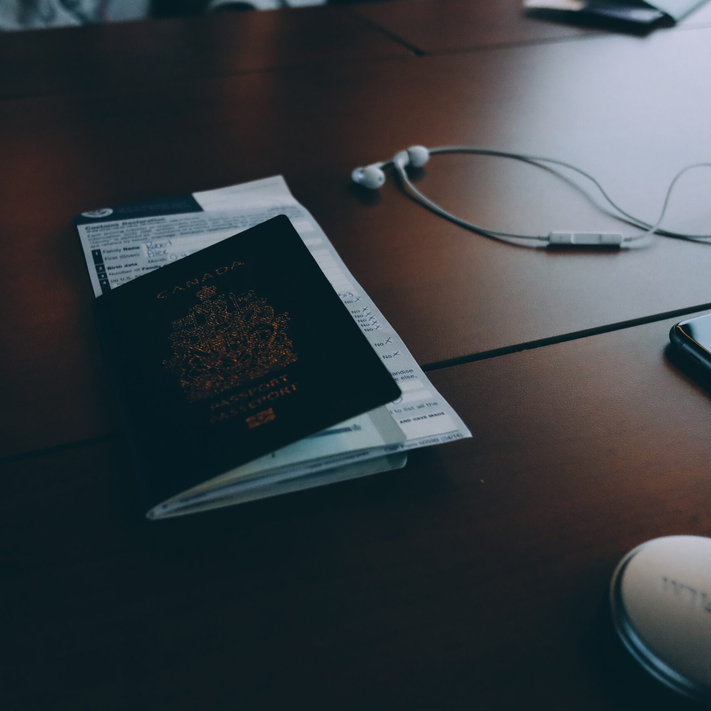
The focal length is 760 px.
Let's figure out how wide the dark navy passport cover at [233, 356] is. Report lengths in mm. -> 83 mm
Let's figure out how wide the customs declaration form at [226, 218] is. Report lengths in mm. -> 97 mm
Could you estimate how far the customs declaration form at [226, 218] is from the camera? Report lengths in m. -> 0.351 m
